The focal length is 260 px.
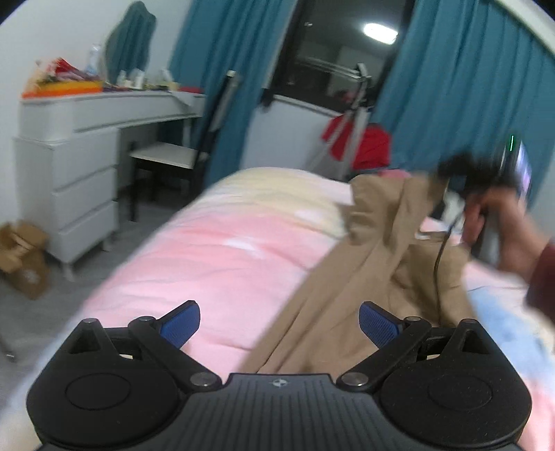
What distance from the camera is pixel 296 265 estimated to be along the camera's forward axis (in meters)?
0.308

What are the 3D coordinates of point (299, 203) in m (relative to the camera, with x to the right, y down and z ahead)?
(0.039, -0.063, 0.439)

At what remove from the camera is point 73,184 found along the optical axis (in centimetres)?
71.3

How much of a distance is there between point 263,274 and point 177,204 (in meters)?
1.613

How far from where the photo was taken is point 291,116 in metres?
1.634

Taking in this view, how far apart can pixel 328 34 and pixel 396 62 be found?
58.0 centimetres

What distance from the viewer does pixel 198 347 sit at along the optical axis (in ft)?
0.630

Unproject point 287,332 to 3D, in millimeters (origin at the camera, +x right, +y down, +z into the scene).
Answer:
(9, 76, 204)

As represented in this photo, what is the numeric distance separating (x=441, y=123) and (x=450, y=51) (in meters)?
0.537

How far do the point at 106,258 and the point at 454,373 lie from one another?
1449mm

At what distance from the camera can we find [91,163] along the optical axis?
76.4 centimetres

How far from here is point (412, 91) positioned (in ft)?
4.182

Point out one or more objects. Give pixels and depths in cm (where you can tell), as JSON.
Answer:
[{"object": "bed", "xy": [215, 250], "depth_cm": 30.3}, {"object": "tan garment", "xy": [347, 277]}]

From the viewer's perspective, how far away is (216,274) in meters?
0.269

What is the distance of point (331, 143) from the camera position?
5.052ft

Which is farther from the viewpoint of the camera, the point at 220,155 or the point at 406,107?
the point at 220,155

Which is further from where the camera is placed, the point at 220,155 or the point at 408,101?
the point at 220,155
